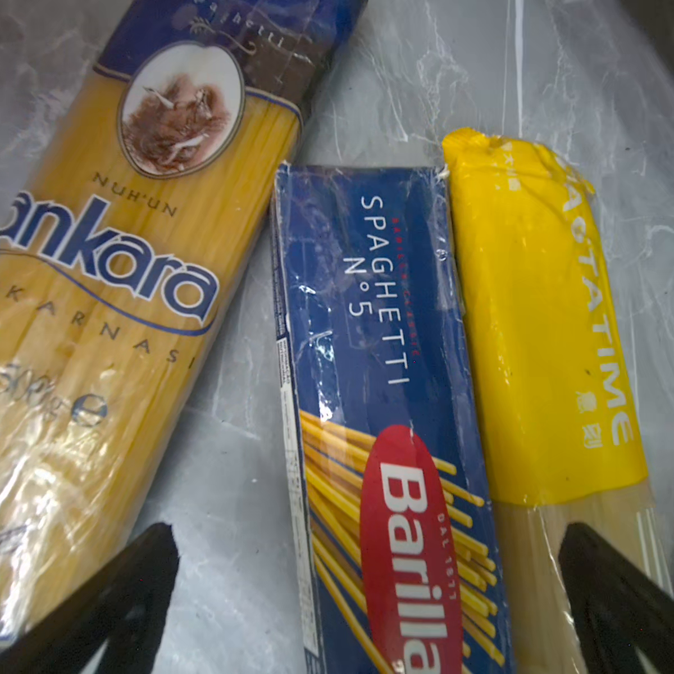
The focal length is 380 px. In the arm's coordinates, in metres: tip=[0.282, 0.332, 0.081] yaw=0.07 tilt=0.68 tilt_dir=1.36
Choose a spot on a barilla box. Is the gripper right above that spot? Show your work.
Barilla box: pixel (399, 577)
Going straight down, the gripper lands at: (349, 510)
Offset right in the image ≈ 0.016 m
Offset up in the image ≈ -0.019 m
Image right, in the arm's axes = (cos(yaw), sin(yaw)) = (cos(0.07), sin(0.07)) = (0.998, 0.070)
Image up, in the arm's axes = (-sin(yaw), cos(yaw)) = (-0.070, 0.998)
Move = offset right × image right + offset up × image up = 0.016 × (0.998, 0.070) + (-0.019) × (-0.070, 0.998) = (0.017, -0.018) m
Target = tip + move = (0.282, 0.332) + (0.017, -0.018) = (0.299, 0.314) m
Length of the move = √(0.017² + (-0.018)²) = 0.025 m
Lined up (within 0.02 m)? 0.025 ≥ 0.02, so no
